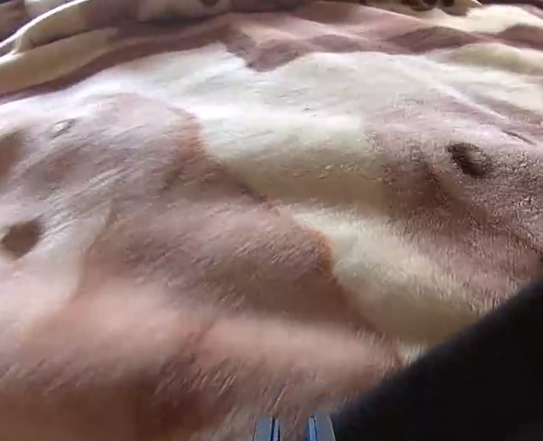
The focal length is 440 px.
The z-distance from the camera to the spot at pixel (236, 371) is 0.172 m.
Out of the spot at pixel (104, 380) and the spot at pixel (141, 133), closest to the camera is the spot at pixel (104, 380).
Measured from the camera, the closer of the spot at pixel (334, 290) and the spot at pixel (313, 106) is the spot at pixel (334, 290).
The estimated depth of the spot at pixel (433, 319) from the camera is 0.193 m.
The distance between the lens and the spot at pixel (94, 412) is 0.156 m.
